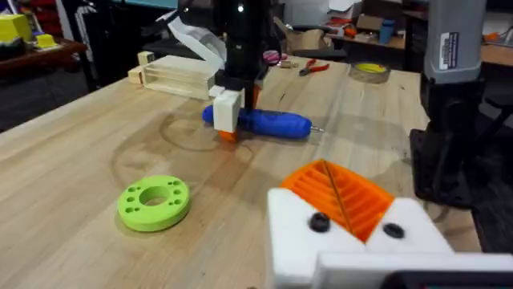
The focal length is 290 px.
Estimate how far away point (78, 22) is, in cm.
205.6
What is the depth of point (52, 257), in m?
0.319
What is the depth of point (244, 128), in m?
0.542
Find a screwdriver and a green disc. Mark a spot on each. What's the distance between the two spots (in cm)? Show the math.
Screwdriver: pixel (275, 124), depth ~ 51.6 cm
Green disc: pixel (154, 204), depth ~ 38.4 cm
Gap across the image ~ 20.5 cm
Depth gap = 51.6 - 38.4 = 13.2 cm
Distance = sqrt(gap across the image**2 + depth gap**2) = sqrt(20.5**2 + 13.2**2) = 24.4 cm
